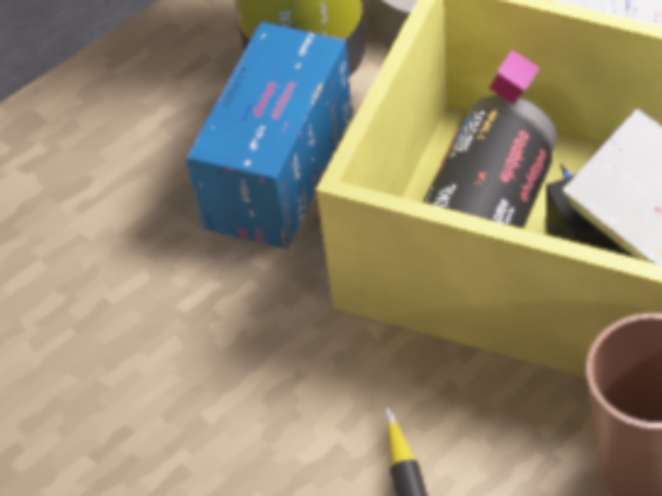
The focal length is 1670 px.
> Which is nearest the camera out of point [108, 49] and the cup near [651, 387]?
The cup near [651, 387].
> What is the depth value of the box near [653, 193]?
~102.3 cm.
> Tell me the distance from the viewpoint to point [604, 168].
~104.2 cm.
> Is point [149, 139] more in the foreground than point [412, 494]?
No.
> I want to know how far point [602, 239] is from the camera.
~107.1 cm.
